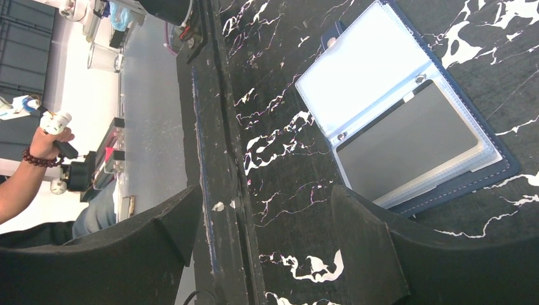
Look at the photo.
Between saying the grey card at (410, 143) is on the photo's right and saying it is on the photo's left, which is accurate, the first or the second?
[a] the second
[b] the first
[b]
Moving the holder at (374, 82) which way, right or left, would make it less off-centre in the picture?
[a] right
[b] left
[b]
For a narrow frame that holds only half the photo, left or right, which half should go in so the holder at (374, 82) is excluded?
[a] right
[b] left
[b]
